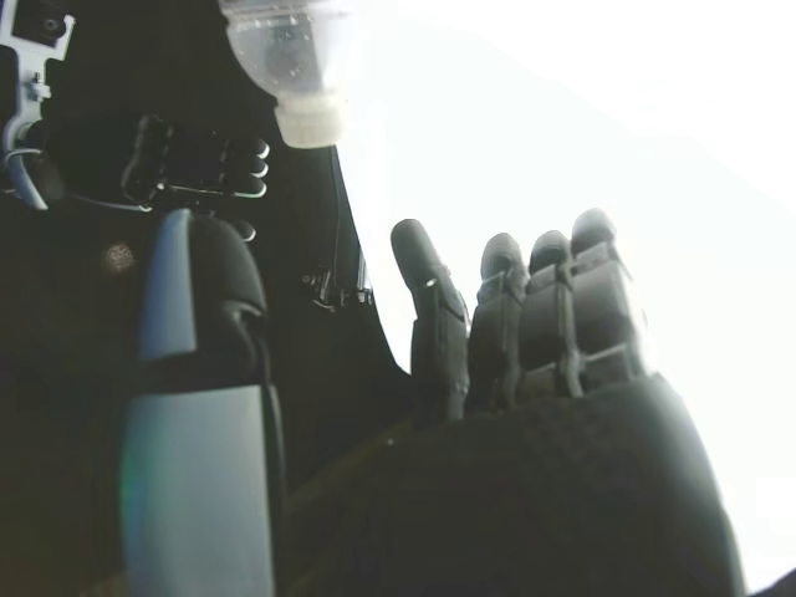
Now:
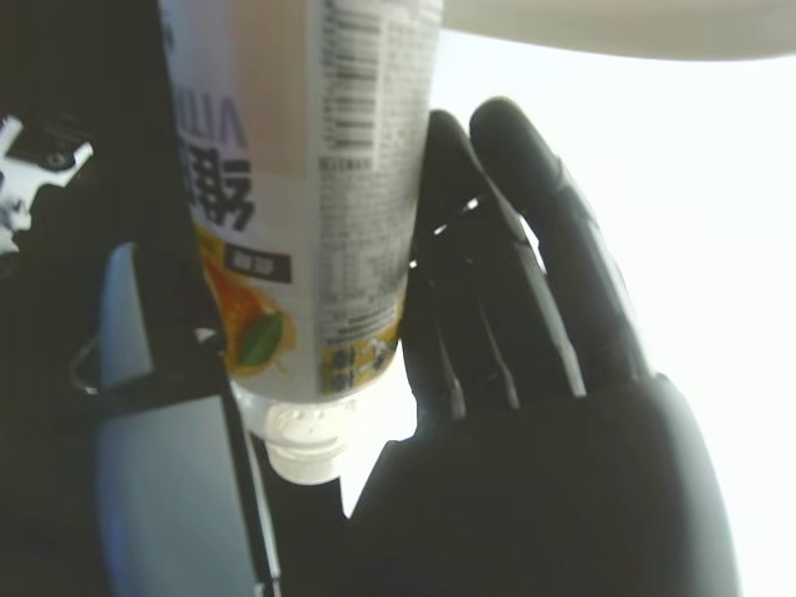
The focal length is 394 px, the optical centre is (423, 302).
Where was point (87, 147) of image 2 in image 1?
[72, 17]
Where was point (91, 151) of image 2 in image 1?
[76, 20]
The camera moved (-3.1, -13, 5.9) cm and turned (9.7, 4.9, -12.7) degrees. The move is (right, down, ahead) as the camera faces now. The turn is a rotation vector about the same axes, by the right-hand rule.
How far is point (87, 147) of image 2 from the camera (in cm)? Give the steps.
In image 1: (72, 17)
Lens distortion: too large to triangulate
Estimated depth ≈ 24.2 cm
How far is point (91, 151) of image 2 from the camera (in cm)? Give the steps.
In image 1: (76, 20)
Lens distortion: too large to triangulate
Estimated depth ≈ 24.4 cm
